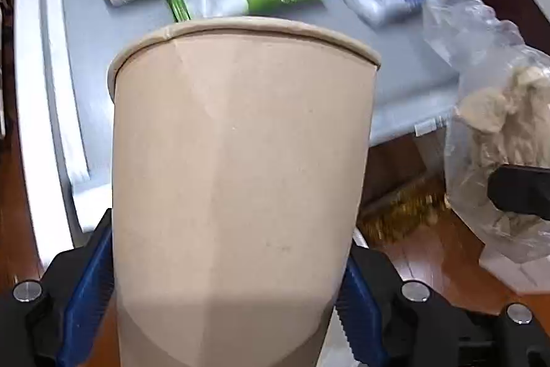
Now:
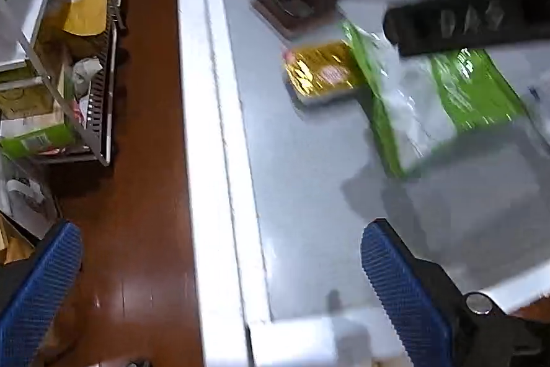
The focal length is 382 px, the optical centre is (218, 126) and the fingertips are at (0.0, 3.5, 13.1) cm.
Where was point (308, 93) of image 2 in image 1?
out of view
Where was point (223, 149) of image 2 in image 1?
[47, 46]
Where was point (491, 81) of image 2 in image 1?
out of view
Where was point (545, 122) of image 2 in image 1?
out of view
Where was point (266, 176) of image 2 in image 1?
[83, 63]
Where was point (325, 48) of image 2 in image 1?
out of view
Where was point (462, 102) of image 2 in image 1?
out of view
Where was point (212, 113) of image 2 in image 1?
[36, 20]
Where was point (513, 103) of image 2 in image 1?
out of view
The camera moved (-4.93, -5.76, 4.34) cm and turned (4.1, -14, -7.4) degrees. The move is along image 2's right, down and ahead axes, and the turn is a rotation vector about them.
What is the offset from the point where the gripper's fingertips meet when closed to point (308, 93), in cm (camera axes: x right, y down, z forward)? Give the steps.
In image 1: out of view, so can't triangulate
Estimated depth: about 21.0 cm
Right of the camera: about 5.1 cm
Down from the camera: about -1.9 cm
Offset = (right, down, depth) - fingertips = (5.1, -1.9, 21.0) - (0.0, 3.5, 13.1) = (5.1, -5.4, 7.9) cm
Between the fingers? no
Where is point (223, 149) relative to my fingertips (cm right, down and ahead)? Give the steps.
In image 1: (47, 46)
Lens distortion: too large to triangulate
Estimated depth: about 19.4 cm
Right of the camera = (x - centre x) * depth / focal length = (223 - 218) * 19.4 / 382 = 0.3 cm
Down from the camera = (y - centre y) * depth / focal length = (149 - 126) * 19.4 / 382 = 1.2 cm
Offset = (right, down, depth) - fingertips = (0.3, 1.2, 19.4) - (0.0, 3.5, 13.1) = (0.3, -2.3, 6.3) cm
Between the fingers? no
